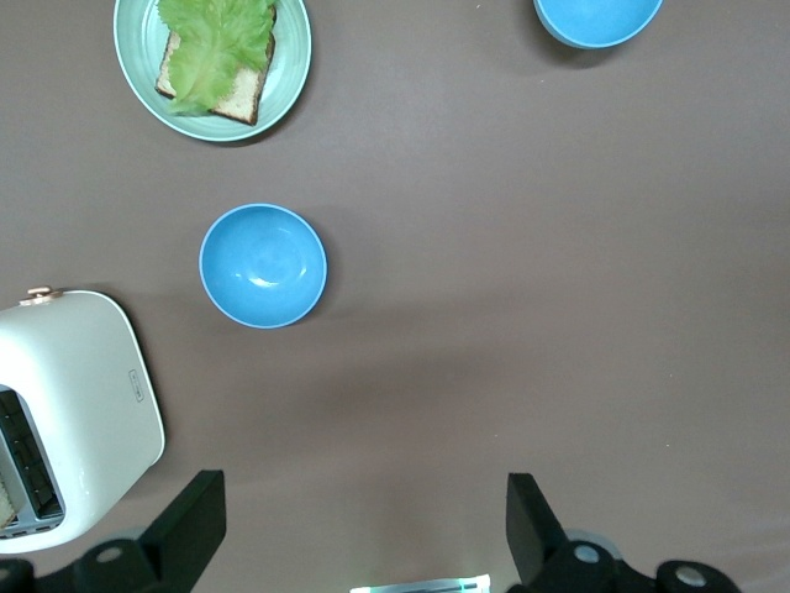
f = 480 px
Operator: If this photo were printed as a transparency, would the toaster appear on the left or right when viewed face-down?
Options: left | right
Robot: right
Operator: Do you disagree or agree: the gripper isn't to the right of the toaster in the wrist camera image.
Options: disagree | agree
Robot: disagree
